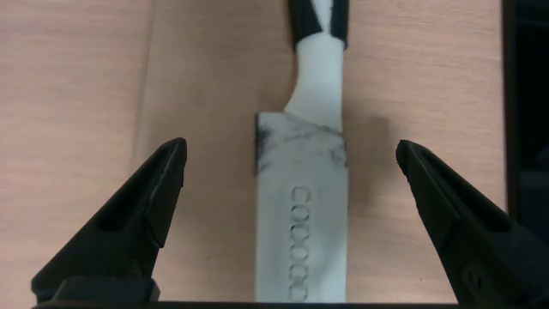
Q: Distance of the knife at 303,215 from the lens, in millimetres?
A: 148 millimetres
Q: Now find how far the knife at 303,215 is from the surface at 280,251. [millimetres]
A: 23 millimetres
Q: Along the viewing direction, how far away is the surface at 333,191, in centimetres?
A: 15.1 centimetres
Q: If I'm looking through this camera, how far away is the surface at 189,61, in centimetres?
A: 17.5 centimetres
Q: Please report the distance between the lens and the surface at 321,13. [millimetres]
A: 158 millimetres
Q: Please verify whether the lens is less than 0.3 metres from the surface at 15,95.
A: yes
